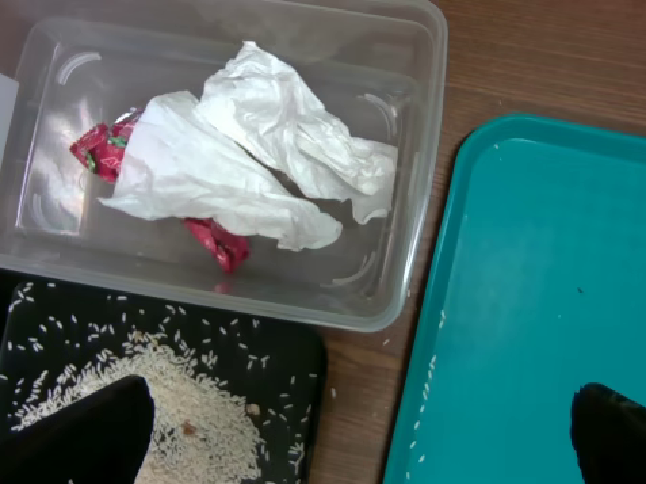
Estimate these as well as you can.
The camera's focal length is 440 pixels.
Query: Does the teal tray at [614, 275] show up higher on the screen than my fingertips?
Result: Yes.
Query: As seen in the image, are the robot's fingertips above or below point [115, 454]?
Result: Above.
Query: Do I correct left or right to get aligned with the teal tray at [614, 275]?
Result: Right.
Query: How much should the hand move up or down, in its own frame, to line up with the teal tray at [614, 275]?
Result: Down by 9.1 cm.
